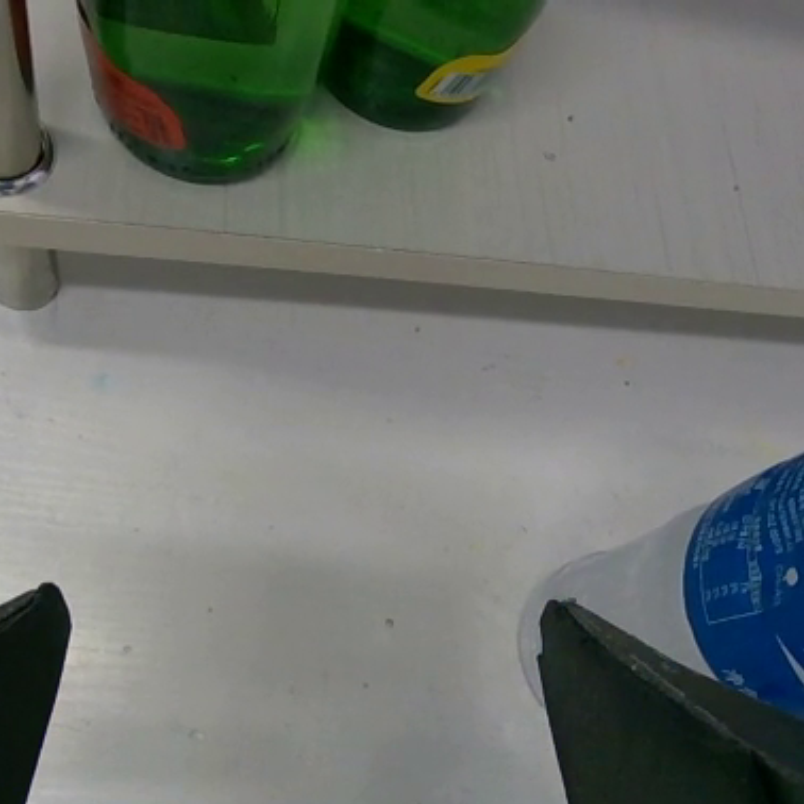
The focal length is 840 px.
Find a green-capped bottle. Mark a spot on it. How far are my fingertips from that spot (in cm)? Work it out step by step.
Where the fingertips would meet: at (299, 615), depth ≈ 14.9 cm
Green-capped bottle: at (201, 84), depth ≈ 20.7 cm
Forward = object depth - fingertip depth = 20.7 - 14.9 = 5.8 cm
Right of the fingertips ≈ -2.7 cm
Down from the fingertips ≈ -12.6 cm
Straight-line distance = √(forward² + right² + down²) = √(5.8² + (-2.7)² + (-12.6)²) = 14.1 cm
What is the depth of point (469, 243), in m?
0.26
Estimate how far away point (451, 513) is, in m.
0.31
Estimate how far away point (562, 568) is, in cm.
30.3
